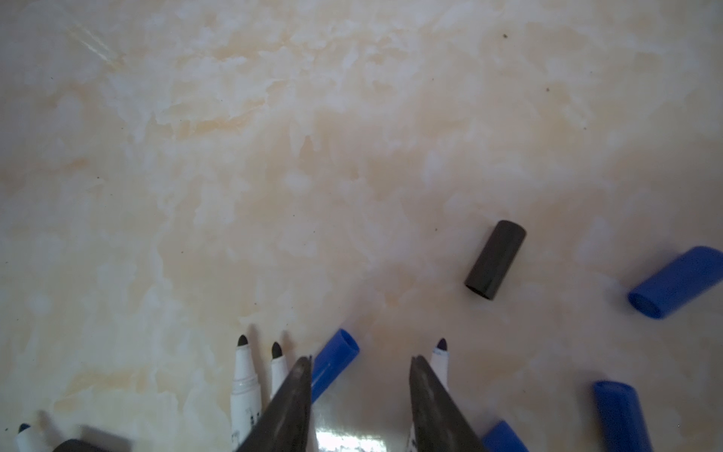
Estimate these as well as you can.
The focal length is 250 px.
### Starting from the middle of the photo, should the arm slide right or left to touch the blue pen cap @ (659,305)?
right

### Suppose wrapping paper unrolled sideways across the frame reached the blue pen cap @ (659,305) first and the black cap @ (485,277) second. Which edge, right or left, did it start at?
right

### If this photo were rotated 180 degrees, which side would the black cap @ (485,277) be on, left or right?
left

